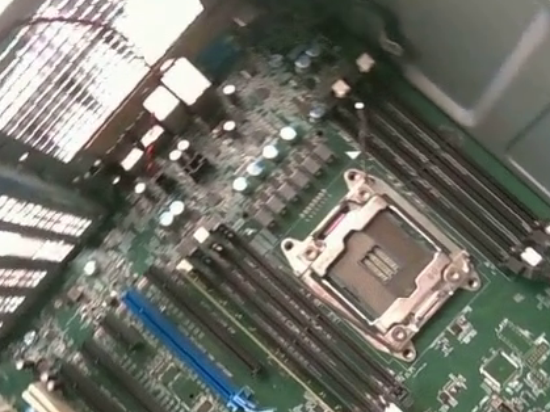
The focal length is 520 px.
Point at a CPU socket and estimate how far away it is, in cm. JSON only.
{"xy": [374, 260], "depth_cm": 30.5}
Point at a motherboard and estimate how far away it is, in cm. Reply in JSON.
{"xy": [317, 267], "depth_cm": 30.4}
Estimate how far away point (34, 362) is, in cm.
32.0
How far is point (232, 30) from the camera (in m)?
0.308
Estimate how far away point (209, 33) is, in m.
0.296
